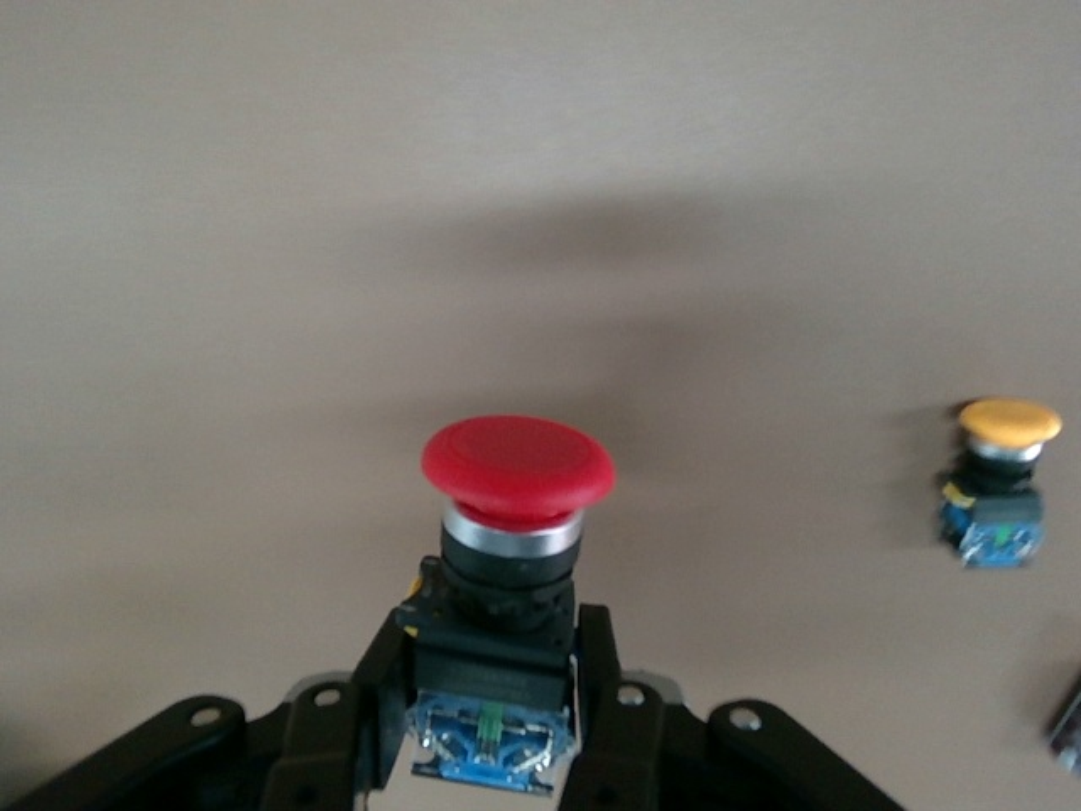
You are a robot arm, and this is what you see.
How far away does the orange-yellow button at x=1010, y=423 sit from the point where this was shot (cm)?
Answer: 30.4 cm
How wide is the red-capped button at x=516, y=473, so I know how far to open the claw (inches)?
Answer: 1.5 in
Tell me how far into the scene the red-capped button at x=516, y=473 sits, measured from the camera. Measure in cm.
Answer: 12.9 cm
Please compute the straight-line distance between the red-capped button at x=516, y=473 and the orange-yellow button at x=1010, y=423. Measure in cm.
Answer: 28.5 cm
